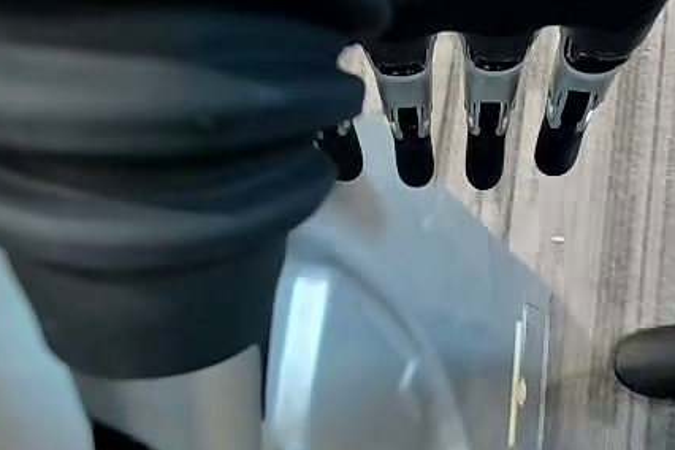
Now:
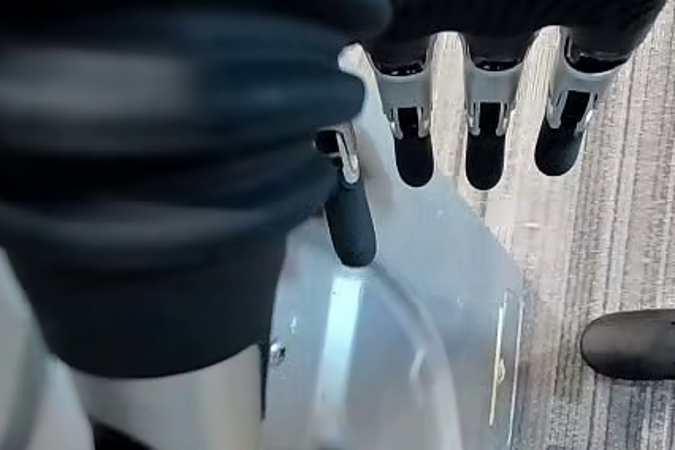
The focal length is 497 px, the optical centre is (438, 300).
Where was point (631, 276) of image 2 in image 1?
[667, 288]
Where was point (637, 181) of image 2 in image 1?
[670, 187]
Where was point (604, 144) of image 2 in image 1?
[632, 152]
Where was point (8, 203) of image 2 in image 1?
on the gripper
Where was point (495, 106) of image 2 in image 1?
on the gripper
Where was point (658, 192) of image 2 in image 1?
out of view
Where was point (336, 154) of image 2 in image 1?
hidden
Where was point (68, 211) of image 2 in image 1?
on the gripper
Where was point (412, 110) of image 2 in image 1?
on the gripper
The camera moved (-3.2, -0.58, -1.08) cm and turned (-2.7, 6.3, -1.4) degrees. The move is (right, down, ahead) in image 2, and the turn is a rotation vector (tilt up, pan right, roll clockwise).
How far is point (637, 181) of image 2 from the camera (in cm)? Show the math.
In image 1: (670, 187)
Lens distortion: small
Corrected for the turn = (670, 187) rotated by (2.7, -6.3, 1.4) degrees = (611, 173)
Shift in x = 611 - 637 = -26 px
Pixels from centre = 611 - 438 = 173 px
Depth = (focal length × move right - pixels from centre × move ahead) / shift = (497 × (-3.2) - 173 × (-1.08)) / (-26) = (-1590.4 - (-186.84)) / (-26) = -1403.56 / (-26) = 54.0 cm
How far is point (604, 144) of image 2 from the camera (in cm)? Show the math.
In image 1: (632, 152)
Lens distortion: small
Corrected for the turn = (632, 152) rotated by (2.7, -6.3, 1.4) degrees = (577, 136)
Shift in x = 577 - 604 = -27 px
Pixels from centre = 577 - 438 = 139 px
Depth = (focal length × move right - pixels from centre × move ahead) / shift = (497 × (-3.2) - 139 × (-1.08)) / (-27) = (-1590.4 - (-150.12)) / (-27) = -1440.28 / (-27) = 53.3 cm
